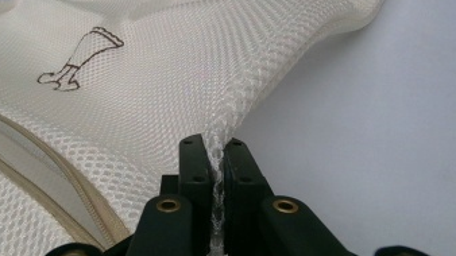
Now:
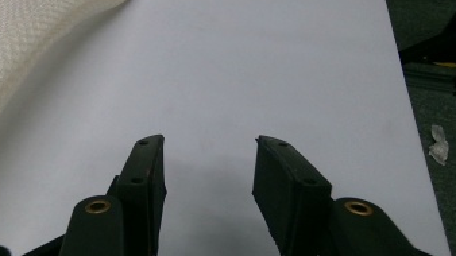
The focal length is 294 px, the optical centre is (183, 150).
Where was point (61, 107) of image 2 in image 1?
[313, 146]
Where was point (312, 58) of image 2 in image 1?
out of view
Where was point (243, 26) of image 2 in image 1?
out of view
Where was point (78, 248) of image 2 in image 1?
on the gripper
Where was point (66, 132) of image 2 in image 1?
[323, 175]
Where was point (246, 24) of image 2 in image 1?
out of view
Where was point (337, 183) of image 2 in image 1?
out of view
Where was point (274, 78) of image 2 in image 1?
out of view
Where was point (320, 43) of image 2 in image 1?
out of view
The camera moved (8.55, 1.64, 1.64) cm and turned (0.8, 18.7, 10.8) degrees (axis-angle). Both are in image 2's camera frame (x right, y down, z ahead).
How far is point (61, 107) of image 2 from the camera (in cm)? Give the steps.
Same point in image 1: (313, 146)
Lens distortion: small
Corrected for the turn = (313, 146) rotated by (-0.8, -18.7, -10.8) degrees = (208, 137)
Parallax in x = 208 - 61 = 147 px
Pixels from centre = 208 - 183 = 25 px
Depth = (focal length · move right - pixels from centre · move ahead) / parallax = (294 · 8.55 - 25 · 1.64) / 147 = (2513.7 - 41) / 147 = 2472.7 / 147 = 16.8 cm
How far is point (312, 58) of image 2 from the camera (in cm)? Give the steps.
Same point in image 1: out of view, so can't triangulate
Depth by eye ≈ 18.1 cm
